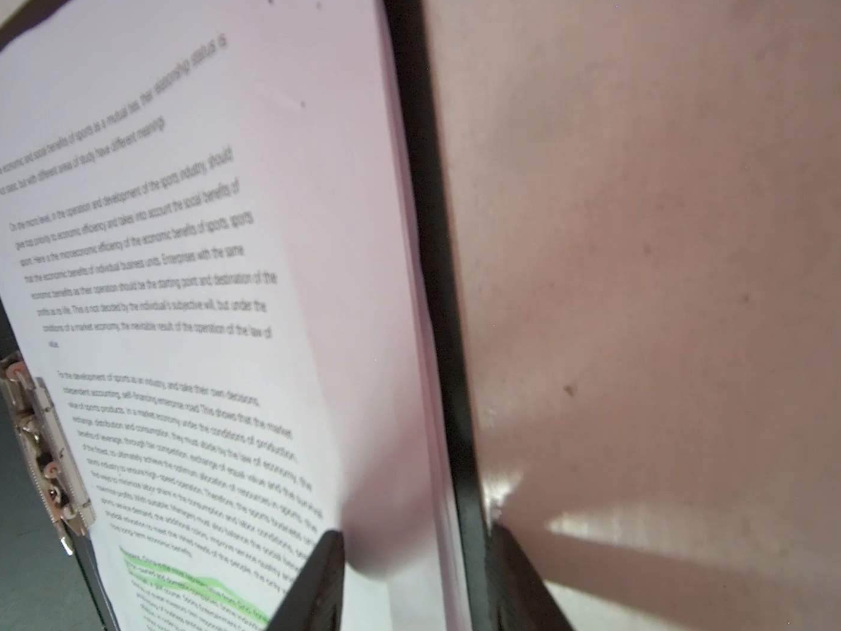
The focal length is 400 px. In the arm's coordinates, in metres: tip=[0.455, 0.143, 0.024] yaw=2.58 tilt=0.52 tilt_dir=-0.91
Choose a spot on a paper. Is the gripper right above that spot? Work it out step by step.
Paper: pixel (175, 143)
Going straight down, the gripper lands at: (416, 534)
Gap right in the image ≈ -0.062 m
Gap up in the image ≈ 0.086 m
Image right, in the arm's axes = (cos(yaw), sin(yaw)) = (cos(2.58), sin(2.58)) = (-0.846, 0.533)
Image up, in the arm's axes = (-sin(yaw), cos(yaw)) = (-0.533, -0.846)
Move = gap right × image right + gap up × image up = -0.062 × (-0.846, 0.533) + 0.086 × (-0.533, -0.846) = (0.007, -0.106) m
Goal = tip + move = (0.455, 0.143) + (0.007, -0.106) = (0.462, 0.037) m
Distance to move = √(0.007² + (-0.106)²) = 0.106 m
Lined up (within 0.02 m)? 0.106 ≥ 0.02, so no
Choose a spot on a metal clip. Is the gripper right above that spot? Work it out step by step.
Metal clip: pixel (55, 474)
Going straight down, the gripper lands at: (416, 534)
Gap right in the image ≈ -0.206 m
Gap up in the image ≈ -0.054 m, after correcting for the viewing angle (in raw pixels, the point is above the landing spot)
Image right, in the arm's axes = (cos(yaw), sin(yaw)) = (cos(2.58), sin(2.58)) = (-0.846, 0.533)
Image up, in the arm's axes = (-sin(yaw), cos(yaw)) = (-0.533, -0.846)
Move = gap right × image right + gap up × image up = -0.206 × (-0.846, 0.533) + (-0.054) × (-0.533, -0.846) = (0.203, -0.064) m
Goal = tip + move = (0.455, 0.143) + (0.203, -0.064) = (0.658, 0.079) m
Distance to move = √(0.203² + (-0.064)²) = 0.213 m
Lined up (within 0.02 m)? 0.213 ≥ 0.02, so no
